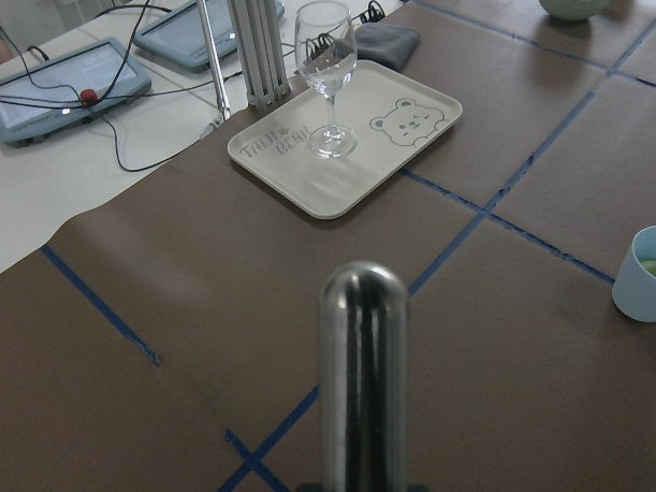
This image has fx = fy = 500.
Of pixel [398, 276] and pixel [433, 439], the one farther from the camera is pixel [398, 276].
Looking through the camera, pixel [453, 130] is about 78.0 centimetres away.
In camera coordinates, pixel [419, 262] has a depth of 61.7 centimetres.
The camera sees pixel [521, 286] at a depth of 58.1 centimetres.
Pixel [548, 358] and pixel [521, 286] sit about 9.4 centimetres from each other.
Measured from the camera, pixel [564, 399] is 49.0 centimetres away.
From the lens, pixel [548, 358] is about 51.9 centimetres away.
